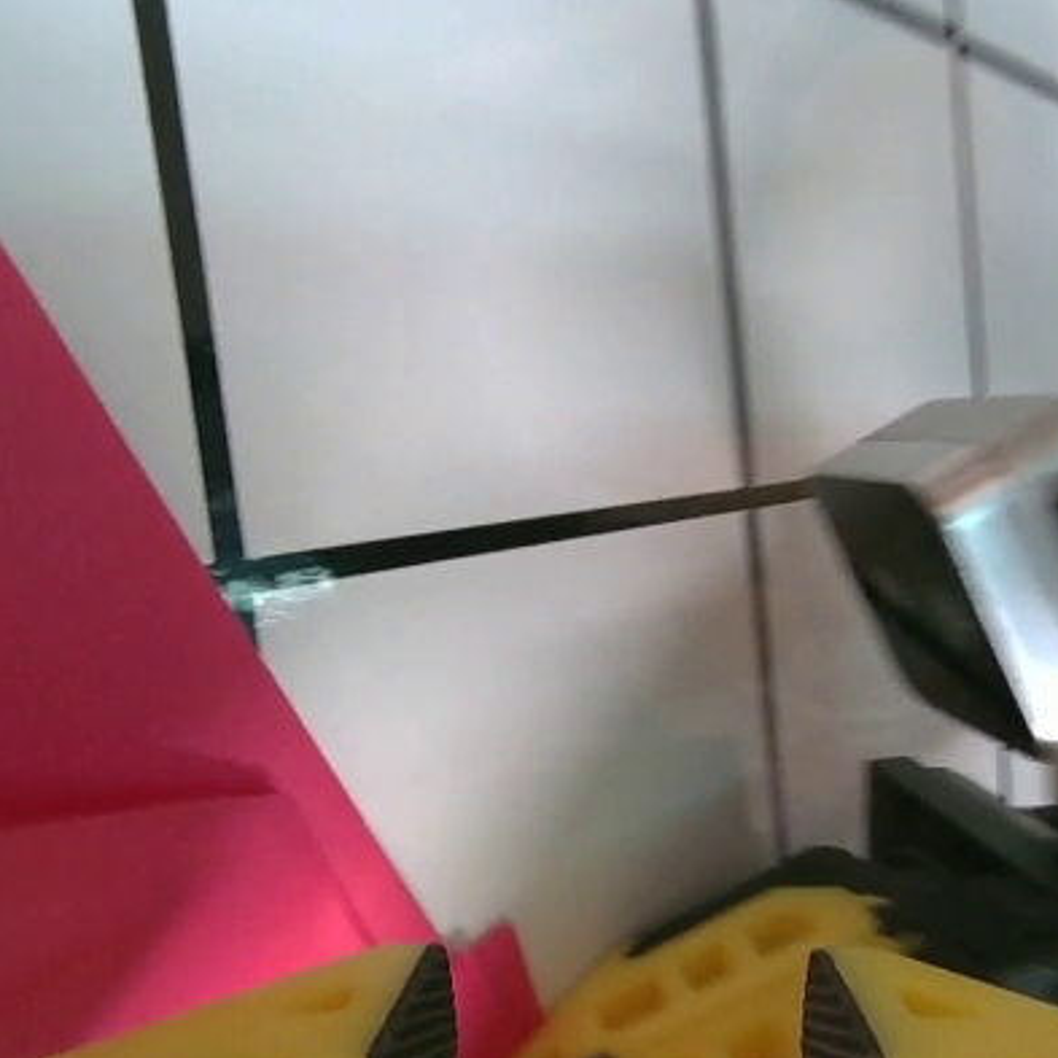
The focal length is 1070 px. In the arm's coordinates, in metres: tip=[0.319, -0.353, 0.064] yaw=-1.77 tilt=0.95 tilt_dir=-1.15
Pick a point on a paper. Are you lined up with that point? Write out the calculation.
Paper: at (1, 763)
Spot straight below the gripper: (310, 902)
Error right in the picture ≈ -0.035 m
Error up in the picture ≈ 0.020 m
Picture right, in the arm's axes = (cos(yaw), sin(yaw)) = (cos(-1.77), sin(-1.77)) = (-0.198, -0.980)
Picture up, in the arm's axes = (-sin(yaw), cos(yaw)) = (0.980, -0.198)
Move = error right × picture right + error up × picture up = -0.035 × (-0.198, -0.980) + 0.020 × (0.980, -0.198) = (0.027, 0.030) m
New position = tip + move = (0.319, -0.353) + (0.027, 0.030) = (0.346, -0.323) m
Distance to move = √(0.027² + 0.030²) = 0.040 m
Lined up (within 0.02 m)? 0.040 ≥ 0.02, so no
